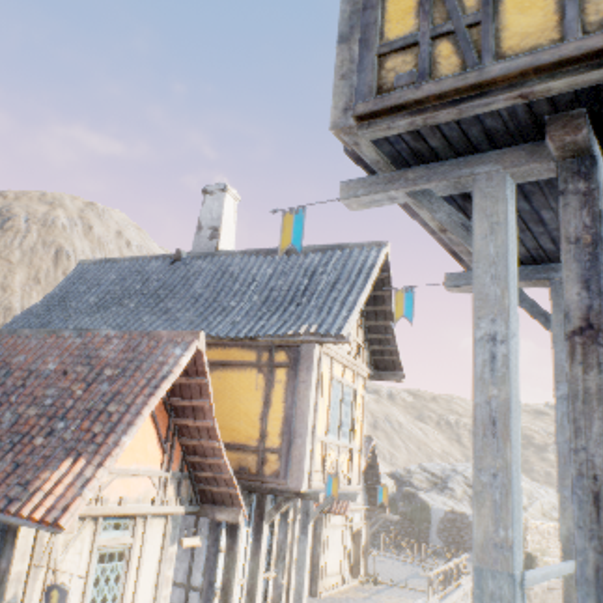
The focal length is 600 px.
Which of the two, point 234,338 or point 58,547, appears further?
point 234,338

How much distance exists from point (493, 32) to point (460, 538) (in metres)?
41.9

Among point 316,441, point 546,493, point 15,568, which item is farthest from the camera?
point 546,493

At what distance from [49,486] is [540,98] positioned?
7296 millimetres

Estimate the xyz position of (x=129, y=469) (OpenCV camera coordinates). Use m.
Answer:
(-2.88, 2.76, 9.85)

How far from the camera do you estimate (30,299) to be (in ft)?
247

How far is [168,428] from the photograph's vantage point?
10880mm

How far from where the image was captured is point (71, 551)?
894 centimetres

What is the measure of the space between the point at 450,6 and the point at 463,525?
4177cm

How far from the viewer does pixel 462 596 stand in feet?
99.0

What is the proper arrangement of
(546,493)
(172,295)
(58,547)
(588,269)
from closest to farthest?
(588,269) → (58,547) → (172,295) → (546,493)

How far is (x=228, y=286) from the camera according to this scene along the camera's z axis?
15.5m

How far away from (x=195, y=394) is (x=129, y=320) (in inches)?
208

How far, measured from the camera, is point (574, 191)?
4.41 metres

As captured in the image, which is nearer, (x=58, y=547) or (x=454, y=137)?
(x=454, y=137)

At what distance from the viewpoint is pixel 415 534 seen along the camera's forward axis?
42.3m

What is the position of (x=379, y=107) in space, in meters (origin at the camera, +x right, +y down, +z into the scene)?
(0.57, -1.47, 4.49)

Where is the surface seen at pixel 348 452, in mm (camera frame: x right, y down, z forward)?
(1060, 3638, 14895)

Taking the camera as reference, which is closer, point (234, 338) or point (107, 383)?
point (107, 383)

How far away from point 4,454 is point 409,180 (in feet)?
23.6

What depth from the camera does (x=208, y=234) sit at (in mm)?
17672

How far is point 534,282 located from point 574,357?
326 centimetres

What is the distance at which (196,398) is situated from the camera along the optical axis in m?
10.7
